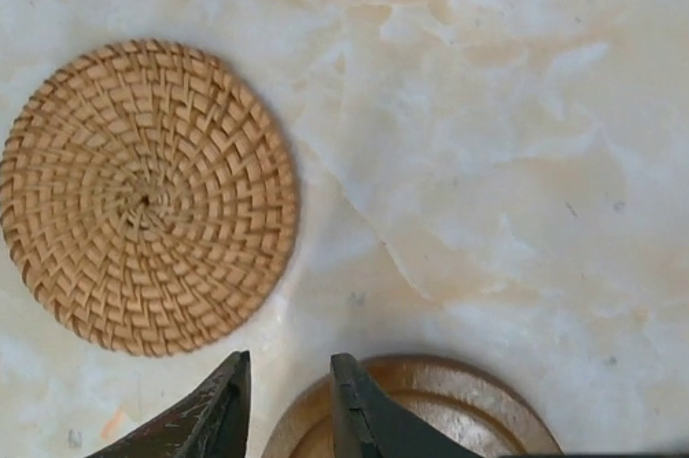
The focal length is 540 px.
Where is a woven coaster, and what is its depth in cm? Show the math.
Location: (148, 187)
Endpoints: (38, 90), (257, 308)
Size in pixels = √((257 − 38)² + (308 − 90)²) = 309 px
Physical size ≈ 10.7 cm
Distance = focal length × physical size ÷ size in pixels = 540 × 10.7 ÷ 309 = 18.7 cm
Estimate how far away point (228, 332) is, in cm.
18.9
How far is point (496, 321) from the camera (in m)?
0.181
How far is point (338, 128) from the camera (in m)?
0.179
